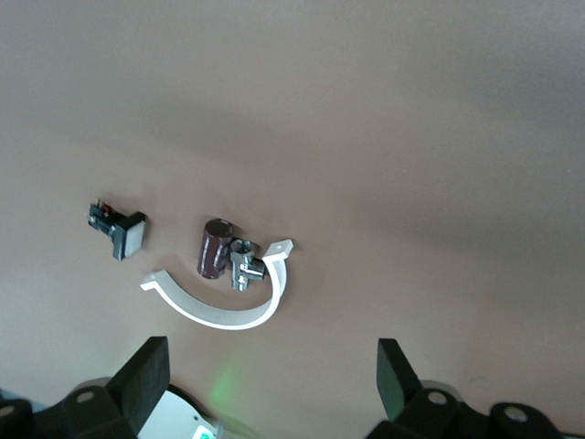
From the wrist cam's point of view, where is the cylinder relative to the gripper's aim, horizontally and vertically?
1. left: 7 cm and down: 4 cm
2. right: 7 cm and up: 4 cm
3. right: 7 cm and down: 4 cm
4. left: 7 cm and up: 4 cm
4
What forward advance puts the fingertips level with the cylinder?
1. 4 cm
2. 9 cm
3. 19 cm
3
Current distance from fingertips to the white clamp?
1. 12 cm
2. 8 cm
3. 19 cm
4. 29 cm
4
